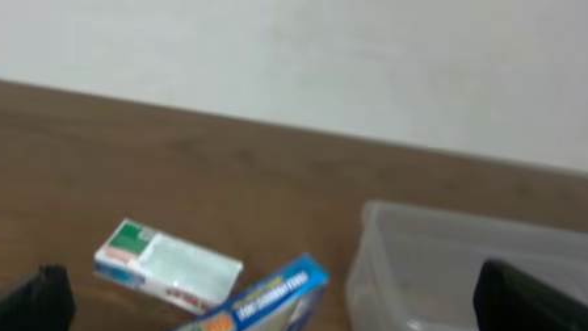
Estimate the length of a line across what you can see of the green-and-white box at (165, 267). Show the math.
Physical size ≈ 5.2 cm
Endpoints: (155, 296), (177, 239)
Size in pixels = √((177 - 155)² + (296 - 239)²) = 61 px
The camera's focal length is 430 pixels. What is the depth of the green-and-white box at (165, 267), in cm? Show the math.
Depth = focal length × physical size / size in pixels = 430 × 5.2 / 61 = 36.7 cm
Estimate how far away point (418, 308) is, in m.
0.42
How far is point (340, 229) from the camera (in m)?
0.50
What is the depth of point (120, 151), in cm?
53.9
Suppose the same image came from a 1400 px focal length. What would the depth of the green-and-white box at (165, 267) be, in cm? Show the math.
Depth = focal length × physical size / size in pixels = 1400 × 5.2 / 61 = 119.3 cm
